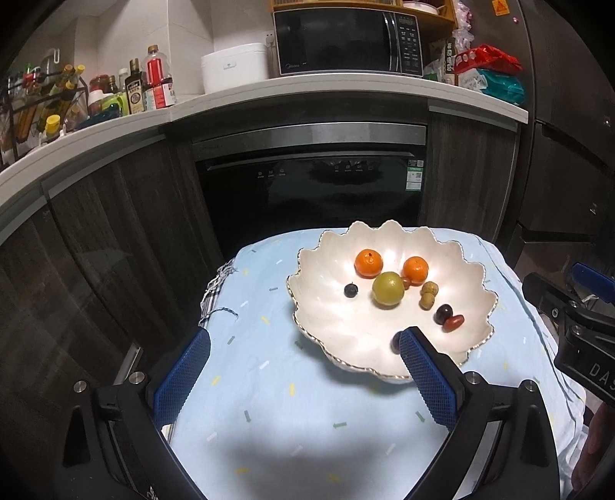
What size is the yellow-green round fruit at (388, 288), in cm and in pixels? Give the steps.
Real span ~ 4.8 cm
Opposite edges: (388, 271), (388, 306)
Apparent span = 306 - 271 = 35 px
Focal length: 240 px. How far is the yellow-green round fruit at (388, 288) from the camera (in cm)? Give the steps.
Distance = focal length * real span / apparent span = 240 * 4.8 / 35 = 32.9 cm
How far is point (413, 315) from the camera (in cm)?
30.4
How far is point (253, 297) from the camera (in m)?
0.367
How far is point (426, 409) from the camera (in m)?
0.200
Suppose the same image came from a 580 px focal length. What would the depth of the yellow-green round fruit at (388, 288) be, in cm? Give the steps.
Distance = focal length * real span / apparent span = 580 * 4.8 / 35 = 79.5 cm
